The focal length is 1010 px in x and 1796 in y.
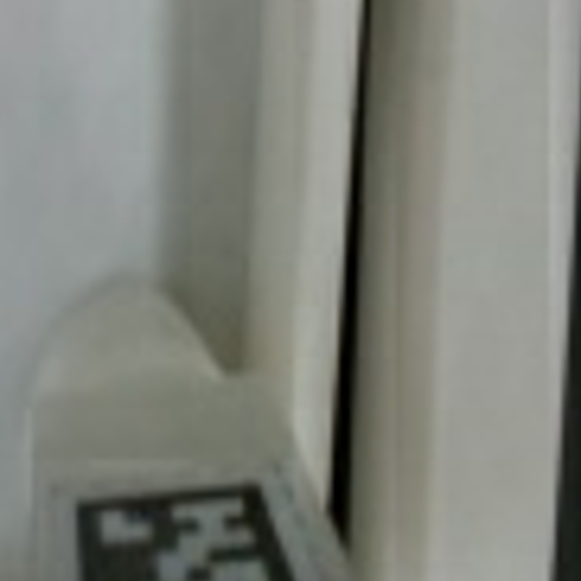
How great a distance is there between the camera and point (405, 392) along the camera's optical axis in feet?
0.490

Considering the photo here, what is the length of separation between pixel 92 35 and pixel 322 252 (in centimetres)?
4.1

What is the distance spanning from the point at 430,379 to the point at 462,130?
20 millimetres

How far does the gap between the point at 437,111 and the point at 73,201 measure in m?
0.056

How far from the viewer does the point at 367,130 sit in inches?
6.20

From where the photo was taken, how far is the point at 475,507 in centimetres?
15.3

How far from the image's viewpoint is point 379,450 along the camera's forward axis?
0.152 meters

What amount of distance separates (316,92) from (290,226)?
12 millimetres

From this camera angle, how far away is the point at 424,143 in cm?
14.6

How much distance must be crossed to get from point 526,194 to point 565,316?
1.2 cm

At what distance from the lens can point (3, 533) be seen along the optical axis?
0.518 ft

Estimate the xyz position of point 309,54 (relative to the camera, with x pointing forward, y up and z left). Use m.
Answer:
(0.153, 0.020, -0.003)

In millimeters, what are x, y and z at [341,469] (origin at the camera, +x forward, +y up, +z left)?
(162, -16, -8)

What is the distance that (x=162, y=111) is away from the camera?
0.160 m

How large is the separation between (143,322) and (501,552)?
5.7 cm

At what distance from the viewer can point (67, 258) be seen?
6.20 inches

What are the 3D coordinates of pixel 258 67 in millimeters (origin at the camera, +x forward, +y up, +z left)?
(164, 20, 5)

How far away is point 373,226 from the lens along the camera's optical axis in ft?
0.508
